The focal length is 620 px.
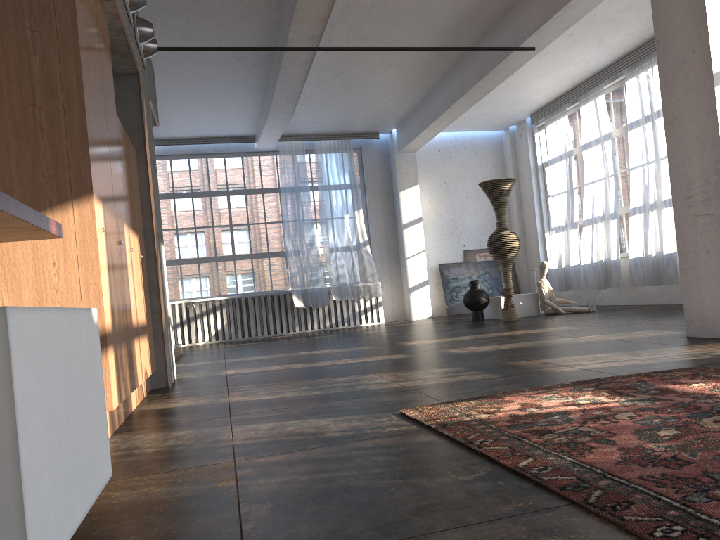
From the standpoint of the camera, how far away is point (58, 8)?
10.4 ft

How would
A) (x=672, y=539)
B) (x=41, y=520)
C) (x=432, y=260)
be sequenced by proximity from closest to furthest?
(x=41, y=520) < (x=672, y=539) < (x=432, y=260)

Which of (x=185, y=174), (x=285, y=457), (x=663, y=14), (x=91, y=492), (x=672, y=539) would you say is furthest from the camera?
(x=185, y=174)

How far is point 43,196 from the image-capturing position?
311cm

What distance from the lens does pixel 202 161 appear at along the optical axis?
12.3m

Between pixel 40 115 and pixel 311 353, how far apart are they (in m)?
4.59

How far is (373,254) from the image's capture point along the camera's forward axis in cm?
1312

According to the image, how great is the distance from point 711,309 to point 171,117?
8997 millimetres

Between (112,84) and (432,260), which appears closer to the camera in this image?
(112,84)

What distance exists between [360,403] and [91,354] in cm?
189

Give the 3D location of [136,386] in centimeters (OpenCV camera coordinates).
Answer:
(-163, 67, 405)

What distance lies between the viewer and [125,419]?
3.84 meters

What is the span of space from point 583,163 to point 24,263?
10034mm

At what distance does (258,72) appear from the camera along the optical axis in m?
8.99

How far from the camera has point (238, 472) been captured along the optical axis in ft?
7.66

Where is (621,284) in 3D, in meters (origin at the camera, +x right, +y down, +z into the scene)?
(4.05, 0.01, 10.75)

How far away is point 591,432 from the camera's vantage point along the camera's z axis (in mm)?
2335

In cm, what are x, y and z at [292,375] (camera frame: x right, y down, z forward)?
(-79, 78, 524)

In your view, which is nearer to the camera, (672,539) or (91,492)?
(672,539)

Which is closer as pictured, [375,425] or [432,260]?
[375,425]

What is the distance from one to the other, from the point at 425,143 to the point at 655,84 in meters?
4.39

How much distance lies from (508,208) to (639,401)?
11574mm

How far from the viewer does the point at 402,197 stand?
13.0 meters
